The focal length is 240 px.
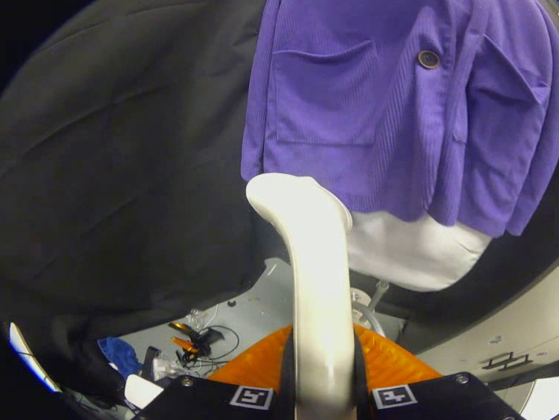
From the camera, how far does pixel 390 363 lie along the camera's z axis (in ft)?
0.256

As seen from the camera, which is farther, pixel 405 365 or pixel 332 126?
pixel 332 126

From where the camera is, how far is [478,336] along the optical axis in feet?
1.130

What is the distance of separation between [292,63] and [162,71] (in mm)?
550

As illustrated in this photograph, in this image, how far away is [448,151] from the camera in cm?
16.8

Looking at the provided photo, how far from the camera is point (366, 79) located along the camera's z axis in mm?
203

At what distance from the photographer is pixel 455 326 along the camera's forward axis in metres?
0.444

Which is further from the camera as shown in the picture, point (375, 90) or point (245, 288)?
point (245, 288)

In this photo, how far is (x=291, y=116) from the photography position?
0.270 m

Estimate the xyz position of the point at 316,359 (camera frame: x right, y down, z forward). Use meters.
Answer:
(0.014, 0.077, 0.089)

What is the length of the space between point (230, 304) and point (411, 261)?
1038 millimetres

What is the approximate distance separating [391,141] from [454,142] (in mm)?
61

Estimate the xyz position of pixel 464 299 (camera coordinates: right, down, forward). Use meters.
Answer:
(0.450, 0.254, 0.440)

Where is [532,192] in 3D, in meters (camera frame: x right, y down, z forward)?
(0.281, -0.030, 0.164)

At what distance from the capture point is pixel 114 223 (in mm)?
656

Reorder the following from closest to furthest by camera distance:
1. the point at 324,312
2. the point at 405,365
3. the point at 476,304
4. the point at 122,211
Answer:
1. the point at 405,365
2. the point at 324,312
3. the point at 476,304
4. the point at 122,211

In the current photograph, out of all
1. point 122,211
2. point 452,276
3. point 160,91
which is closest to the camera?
point 452,276

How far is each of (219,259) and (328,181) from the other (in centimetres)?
86.8

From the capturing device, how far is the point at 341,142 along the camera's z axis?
0.247m

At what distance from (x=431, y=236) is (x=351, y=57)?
24.6 centimetres

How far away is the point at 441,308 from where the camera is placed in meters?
0.556

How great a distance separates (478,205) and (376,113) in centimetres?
15.4

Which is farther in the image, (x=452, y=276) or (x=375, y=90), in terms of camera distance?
(x=452, y=276)
